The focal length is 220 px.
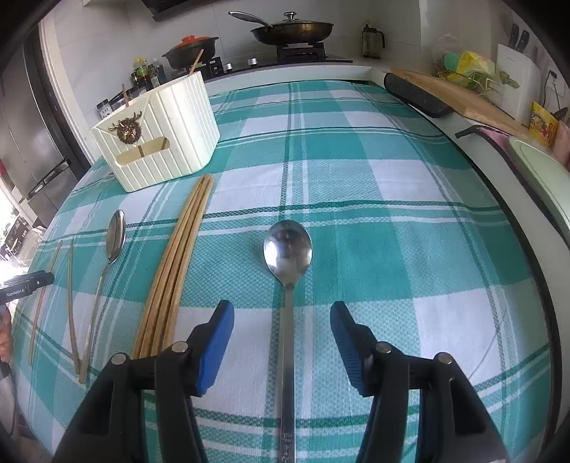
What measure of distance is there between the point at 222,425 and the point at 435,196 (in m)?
0.269

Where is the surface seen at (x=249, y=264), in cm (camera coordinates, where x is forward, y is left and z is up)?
(16.8, 2.4, -1.4)

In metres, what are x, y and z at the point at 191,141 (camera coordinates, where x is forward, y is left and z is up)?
(0.230, 0.109, 0.129)

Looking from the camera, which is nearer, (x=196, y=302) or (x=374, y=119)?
(x=196, y=302)

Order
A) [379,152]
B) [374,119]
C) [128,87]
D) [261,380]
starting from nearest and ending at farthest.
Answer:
[261,380] → [379,152] → [374,119] → [128,87]

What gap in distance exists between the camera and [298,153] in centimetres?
25.1

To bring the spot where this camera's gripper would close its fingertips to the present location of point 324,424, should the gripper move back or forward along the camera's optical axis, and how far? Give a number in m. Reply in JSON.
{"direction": "back", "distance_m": 0.035}

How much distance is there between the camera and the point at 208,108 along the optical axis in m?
0.264

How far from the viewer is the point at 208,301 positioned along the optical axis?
0.152 metres

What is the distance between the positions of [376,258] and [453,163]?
0.214m

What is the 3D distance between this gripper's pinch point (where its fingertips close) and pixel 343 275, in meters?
0.051

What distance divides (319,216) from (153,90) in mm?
336

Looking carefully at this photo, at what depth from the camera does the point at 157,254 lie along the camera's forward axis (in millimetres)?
188

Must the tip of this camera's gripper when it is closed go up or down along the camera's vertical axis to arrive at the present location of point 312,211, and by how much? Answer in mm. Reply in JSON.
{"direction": "up", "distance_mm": 67}

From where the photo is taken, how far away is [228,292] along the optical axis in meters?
0.155

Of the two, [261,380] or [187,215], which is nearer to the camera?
[261,380]

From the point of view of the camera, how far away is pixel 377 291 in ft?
0.455

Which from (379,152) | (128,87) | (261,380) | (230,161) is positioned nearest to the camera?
(261,380)

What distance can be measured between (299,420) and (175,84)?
12.41 inches

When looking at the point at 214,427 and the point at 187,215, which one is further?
the point at 187,215

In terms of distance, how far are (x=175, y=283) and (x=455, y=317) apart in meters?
0.216

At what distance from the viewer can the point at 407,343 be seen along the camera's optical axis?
11.3 centimetres

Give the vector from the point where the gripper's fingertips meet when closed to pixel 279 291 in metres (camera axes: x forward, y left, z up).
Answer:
(0.022, 0.002, 0.005)

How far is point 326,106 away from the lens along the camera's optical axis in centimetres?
35.2

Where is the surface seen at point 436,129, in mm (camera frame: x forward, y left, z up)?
(273, -274, 206)

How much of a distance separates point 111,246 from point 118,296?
0.063 metres

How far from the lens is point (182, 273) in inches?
6.56
